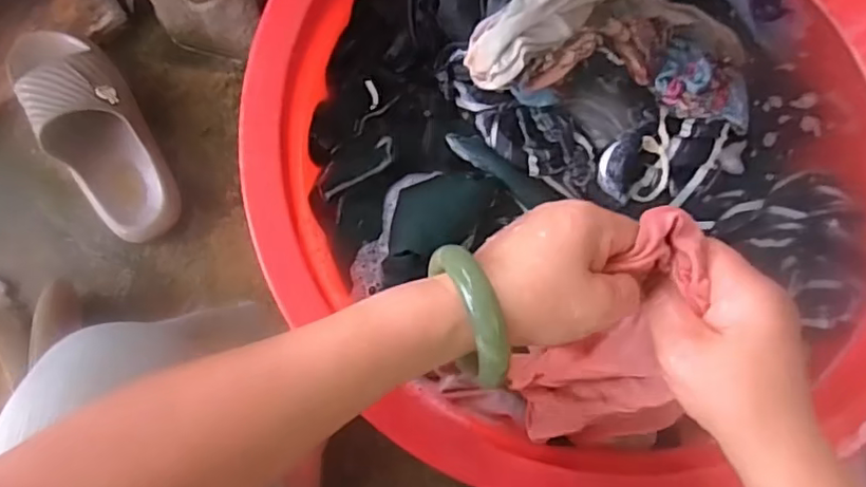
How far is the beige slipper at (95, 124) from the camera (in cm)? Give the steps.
Opposite edges: (41, 31), (146, 242)
Physical span parallel to the image plane: about 26.8 cm
Apparent span = sqrt((146 - 41)^2 + (242 - 31)^2) = 236 px
Focal length: about 610 px
Distance from the camera = focal length * physical span / apparent span = 610 * 26.8 / 236 = 69.3 cm
